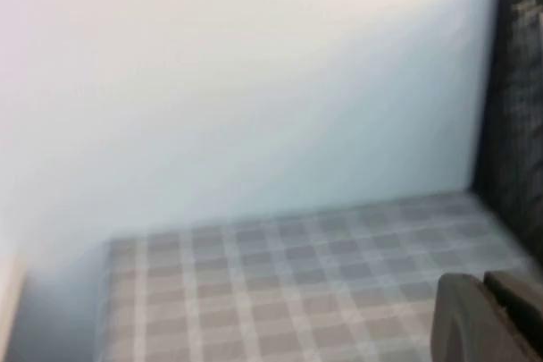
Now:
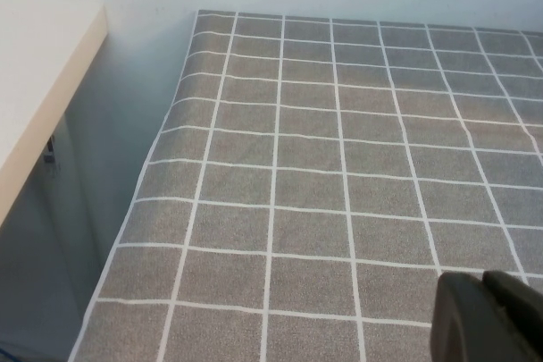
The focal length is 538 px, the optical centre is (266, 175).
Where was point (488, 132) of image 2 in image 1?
[379, 325]
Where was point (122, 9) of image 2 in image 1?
[38, 256]
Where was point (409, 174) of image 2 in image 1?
out of view
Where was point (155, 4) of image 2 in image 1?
[69, 245]
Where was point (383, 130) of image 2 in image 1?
[291, 346]
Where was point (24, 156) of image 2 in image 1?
out of view
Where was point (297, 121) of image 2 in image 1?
[215, 354]
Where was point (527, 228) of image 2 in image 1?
out of view
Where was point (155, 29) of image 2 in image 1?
[73, 264]
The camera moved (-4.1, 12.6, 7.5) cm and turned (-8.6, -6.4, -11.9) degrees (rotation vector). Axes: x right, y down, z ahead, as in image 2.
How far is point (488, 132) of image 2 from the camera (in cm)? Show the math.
Match in image 1: (379, 325)
Lens distortion: small
Without the rotation = (379, 325) rotated by (8.6, 6.4, 11.9) degrees = (413, 270)
Parallax in y = 270 - 132 = 138 px
Pixels from centre = 270 - 175 = 95 px
Depth = (focal length * move down - pixels from centre * move ahead) / parallax = (538 * 12.6 - 95 * 7.5) / 138 = (6778.8 - 712.5) / 138 = 6066.3 / 138 = 44.0 cm
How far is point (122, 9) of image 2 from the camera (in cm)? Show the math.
Match in image 1: (38, 256)
Lens distortion: small
Without the rotation = (38, 256) rotated by (8.6, 6.4, 11.9) degrees = (104, 133)
Parallax in y = 133 - 9 = 124 px
Pixels from centre = 133 - 175 = -42 px
Depth = (focal length * move down - pixels from centre * move ahead) / parallax = (538 * 12.6 - (-42) * 7.5) / 124 = (6778.8 - (-315)) / 124 = 7093.8 / 124 = 57.2 cm
